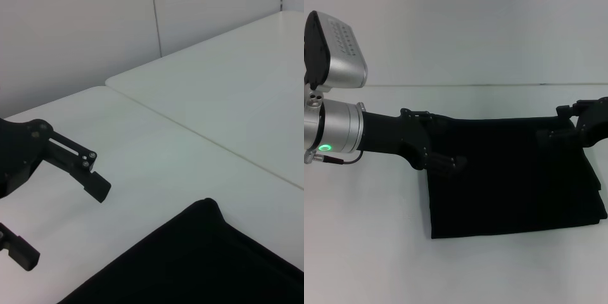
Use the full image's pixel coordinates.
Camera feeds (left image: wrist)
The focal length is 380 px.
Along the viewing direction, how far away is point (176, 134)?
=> 23 in
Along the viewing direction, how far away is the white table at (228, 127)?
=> 23 in
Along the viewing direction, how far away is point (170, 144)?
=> 22 in
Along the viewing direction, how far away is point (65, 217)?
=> 18 in
